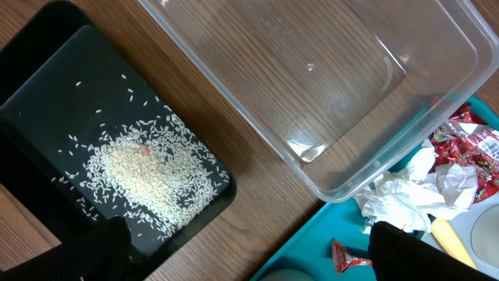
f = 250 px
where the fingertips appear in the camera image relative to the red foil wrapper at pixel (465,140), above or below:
below
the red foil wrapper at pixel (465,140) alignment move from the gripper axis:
22 cm right, then 4 cm down
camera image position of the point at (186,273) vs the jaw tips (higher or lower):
lower
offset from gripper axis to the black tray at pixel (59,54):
22 cm left, then 4 cm up
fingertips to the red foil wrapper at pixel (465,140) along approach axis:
16 cm
